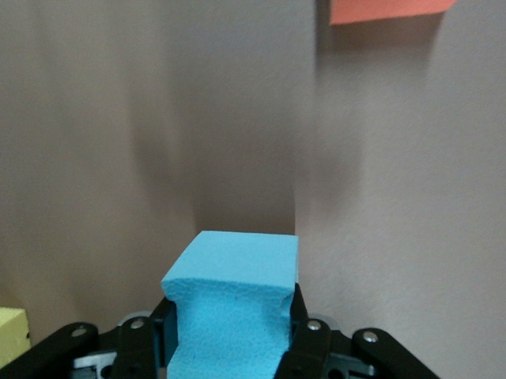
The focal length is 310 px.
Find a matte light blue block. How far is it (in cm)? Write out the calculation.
Pixel: (231, 283)
Opposite edges: (176, 305), (290, 305)
Span in the image = 290 − 176 = 114 px
Real span ≈ 4.8 cm
Distance from the camera = focal length × real span / span in the image = 310 × 4.8 / 114 = 13.1 cm
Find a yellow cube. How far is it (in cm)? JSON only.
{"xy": [14, 341], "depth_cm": 24.3}
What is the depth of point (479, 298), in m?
0.18
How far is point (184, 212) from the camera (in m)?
0.21
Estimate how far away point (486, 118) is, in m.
0.17
